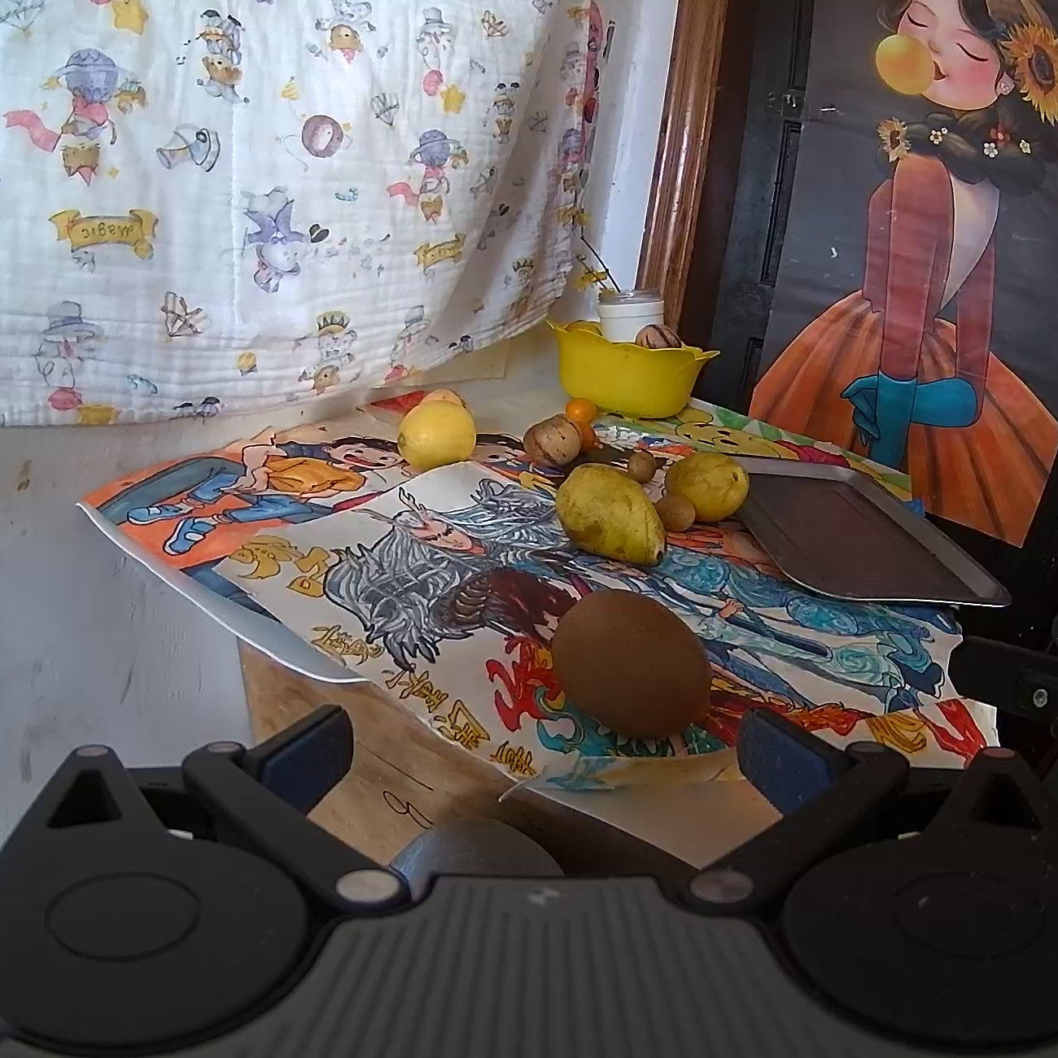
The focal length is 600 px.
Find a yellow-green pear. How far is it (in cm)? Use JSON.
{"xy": [609, 513], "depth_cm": 33.8}
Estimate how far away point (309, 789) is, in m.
0.108
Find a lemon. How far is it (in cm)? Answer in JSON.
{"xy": [437, 435], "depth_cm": 42.9}
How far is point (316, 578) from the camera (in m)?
0.259
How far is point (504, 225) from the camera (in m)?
0.590
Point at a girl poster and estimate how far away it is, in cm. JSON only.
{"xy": [946, 285], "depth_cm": 77.7}
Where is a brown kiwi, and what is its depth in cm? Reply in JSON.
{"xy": [633, 663], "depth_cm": 20.9}
